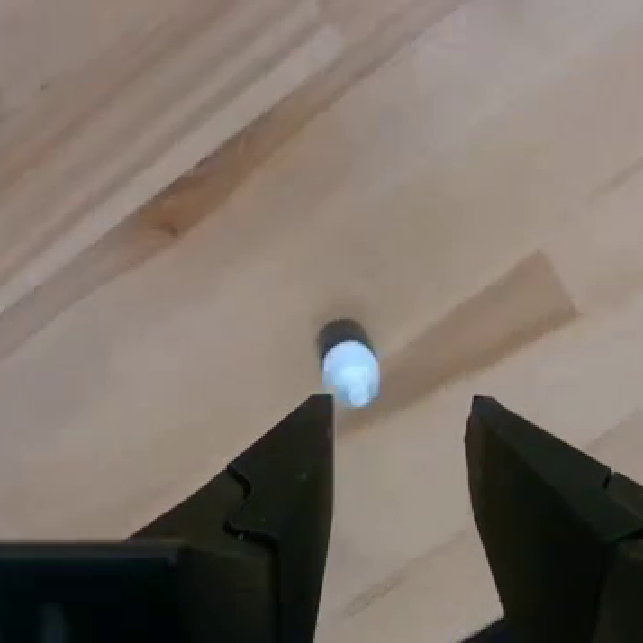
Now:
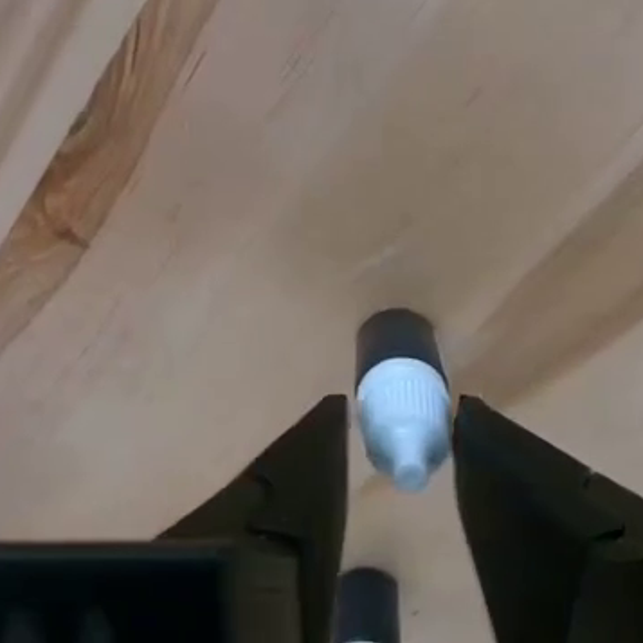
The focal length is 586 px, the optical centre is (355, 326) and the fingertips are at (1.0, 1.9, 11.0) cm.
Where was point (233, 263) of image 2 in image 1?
[257, 271]
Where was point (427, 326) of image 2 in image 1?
[372, 336]
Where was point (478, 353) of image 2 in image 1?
[399, 364]
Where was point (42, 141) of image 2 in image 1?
[178, 163]
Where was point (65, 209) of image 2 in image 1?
[174, 210]
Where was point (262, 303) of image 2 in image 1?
[271, 299]
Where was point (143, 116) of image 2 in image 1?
[243, 169]
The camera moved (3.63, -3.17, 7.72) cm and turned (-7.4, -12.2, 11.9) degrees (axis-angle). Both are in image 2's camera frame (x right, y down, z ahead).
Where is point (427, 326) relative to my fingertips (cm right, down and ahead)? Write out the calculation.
Same point in image 1: (372, 336)
Lens distortion: small
Without the rotation = (372, 336) rotated by (7.4, 12.2, -11.9) degrees = (493, 242)
Parallax in y = 242 - 326 = -84 px
Pixels from centre = 242 - 326 = -84 px
Depth = (focal length * move down - pixels from centre * move ahead) / parallax = (586 * (-3.17) - (-84) * 7.72) / (-84) = (-1857.62 - (-648.48)) / (-84) = -1209.14 / (-84) = 14.4 cm
Right of the camera = (x - centre x) * depth / focal length = (427 - 355) * 14.4 / 586 = 1.8 cm
Down from the camera = (y - centre y) * depth / focal length = (326 - 326) * 14.4 / 586 = 0.0 cm
Offset = (right, down, depth) - fingertips = (1.8, 0.0, 14.4) - (1.0, 1.9, 11.0) = (0.8, -1.9, 3.4) cm
Would the fingertips close on that exact spot? no
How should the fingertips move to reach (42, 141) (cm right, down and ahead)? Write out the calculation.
Same point in image 1: (178, 163)
Lens distortion: small
Without the rotation = (178, 163) rotated by (7.4, 12.2, -11.9) degrees = (266, 116)
Parallax in x = 266 - 42 = 224 px
Pixels from centre = 266 - 355 = -89 px
Depth = (focal length * move right - pixels from centre * move ahead) / parallax = (586 * 3.63 - (-89) * 7.72) / 224 = (2127.18 - (-687.08)) / 224 = 2814.26 / 224 = 12.6 cm
Right of the camera = (x - centre x) * depth / focal length = (42 - 355) * 12.6 / 586 = -6.7 cm
Down from the camera = (y - centre y) * depth / focal length = (141 - 326) * 12.6 / 586 = -4.0 cm
Offset = (right, down, depth) - fingertips = (-6.7, -4.0, 12.6) - (1.0, 1.9, 11.0) = (-7.7, -5.9, 1.6) cm
Would the fingertips close on that exact spot? no
